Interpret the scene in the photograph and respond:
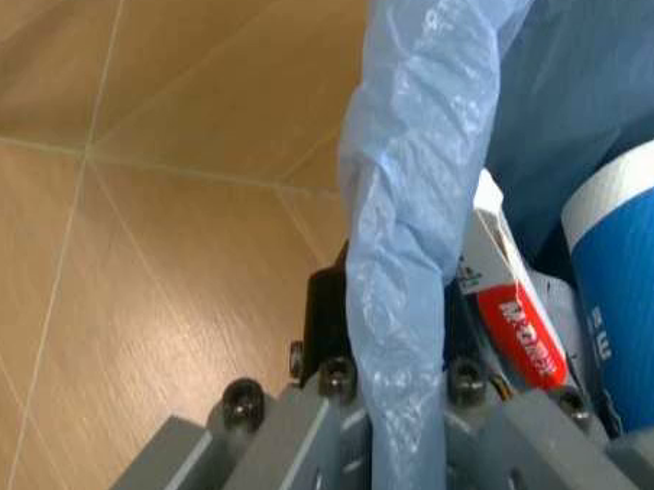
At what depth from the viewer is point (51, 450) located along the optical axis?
16.97 inches

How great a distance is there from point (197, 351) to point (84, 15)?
0.32 metres

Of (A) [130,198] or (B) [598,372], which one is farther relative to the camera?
(A) [130,198]

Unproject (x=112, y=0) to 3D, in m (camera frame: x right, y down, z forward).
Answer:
(-0.247, -0.211, 0.552)

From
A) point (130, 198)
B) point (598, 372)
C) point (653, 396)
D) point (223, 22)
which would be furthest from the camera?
point (223, 22)

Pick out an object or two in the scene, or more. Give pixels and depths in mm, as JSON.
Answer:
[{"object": "trash bin", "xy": [420, 200], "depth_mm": 97}]

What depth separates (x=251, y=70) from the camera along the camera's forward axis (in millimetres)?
542

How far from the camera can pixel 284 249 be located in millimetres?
492

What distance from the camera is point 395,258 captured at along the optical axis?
9.7cm

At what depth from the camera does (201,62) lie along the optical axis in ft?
1.77

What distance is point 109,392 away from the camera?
44.8 centimetres

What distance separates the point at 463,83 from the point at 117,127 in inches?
19.39

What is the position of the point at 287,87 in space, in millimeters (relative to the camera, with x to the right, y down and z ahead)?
(-43, -134, 538)

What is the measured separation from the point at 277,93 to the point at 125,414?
296mm

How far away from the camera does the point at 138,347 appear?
18.10 inches

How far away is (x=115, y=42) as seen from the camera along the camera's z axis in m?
0.54

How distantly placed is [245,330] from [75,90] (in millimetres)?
277

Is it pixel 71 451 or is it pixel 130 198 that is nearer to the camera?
pixel 71 451
